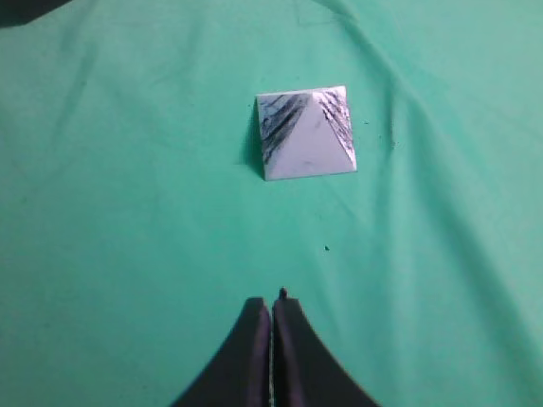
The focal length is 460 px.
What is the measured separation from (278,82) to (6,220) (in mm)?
196

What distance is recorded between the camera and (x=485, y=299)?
0.285 m

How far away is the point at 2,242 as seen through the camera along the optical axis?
29.0cm

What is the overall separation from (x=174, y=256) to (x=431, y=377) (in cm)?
16.9

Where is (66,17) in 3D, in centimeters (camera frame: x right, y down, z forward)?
(-14.4, -13.1, 32.7)

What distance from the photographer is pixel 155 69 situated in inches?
12.55

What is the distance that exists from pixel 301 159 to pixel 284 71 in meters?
0.069

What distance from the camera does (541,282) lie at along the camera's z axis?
287 mm

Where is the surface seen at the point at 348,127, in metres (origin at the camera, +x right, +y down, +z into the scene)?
(0.051, -0.050, 0.305)

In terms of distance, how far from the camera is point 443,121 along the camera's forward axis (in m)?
0.312

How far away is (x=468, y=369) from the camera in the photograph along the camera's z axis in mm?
276

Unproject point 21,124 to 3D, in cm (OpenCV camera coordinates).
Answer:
(-16.5, -5.2, 30.8)

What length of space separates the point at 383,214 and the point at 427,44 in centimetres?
12.8

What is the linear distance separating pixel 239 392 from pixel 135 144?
0.837 ft

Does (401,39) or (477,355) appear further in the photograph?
(401,39)

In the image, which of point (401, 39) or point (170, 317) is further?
point (401, 39)

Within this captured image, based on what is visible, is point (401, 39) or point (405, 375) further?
point (401, 39)

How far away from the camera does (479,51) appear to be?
324 millimetres

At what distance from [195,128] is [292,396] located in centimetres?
25.4

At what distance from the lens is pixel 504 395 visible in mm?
274

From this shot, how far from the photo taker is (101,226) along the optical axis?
0.964ft
